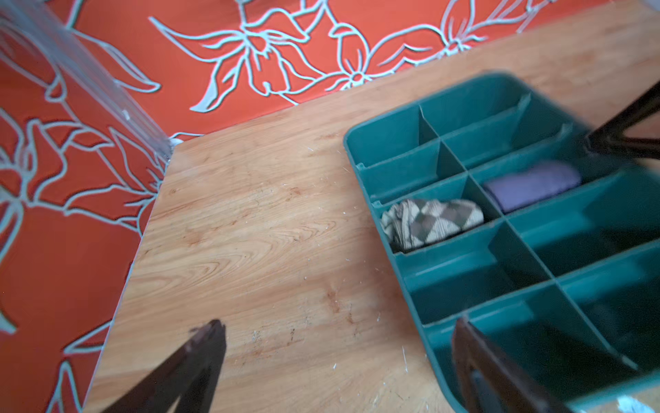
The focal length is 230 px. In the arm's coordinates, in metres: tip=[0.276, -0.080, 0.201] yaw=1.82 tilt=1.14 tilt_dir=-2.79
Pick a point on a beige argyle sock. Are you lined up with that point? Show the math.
Beige argyle sock: at (428, 221)
Going straight down, the gripper lands at: (371, 367)
Offset right in the picture ≈ 0.078 m
Offset up in the picture ≈ 0.116 m
Picture right, in the arm's axes = (cos(yaw), sin(yaw)) = (cos(1.82), sin(1.82)) = (-0.247, 0.969)
Picture up, in the arm's axes = (-sin(yaw), cos(yaw)) = (-0.969, -0.247)
Move = offset right × picture right + offset up × picture up = 0.078 × (-0.247, 0.969) + 0.116 × (-0.969, -0.247) = (-0.132, 0.047) m
Goal = tip + move = (0.276, -0.080) + (-0.132, 0.047) = (0.144, -0.033) m
Distance to move = √((-0.132)² + 0.047²) = 0.140 m
Lined up (within 0.02 m)? 0.140 ≥ 0.02, so no
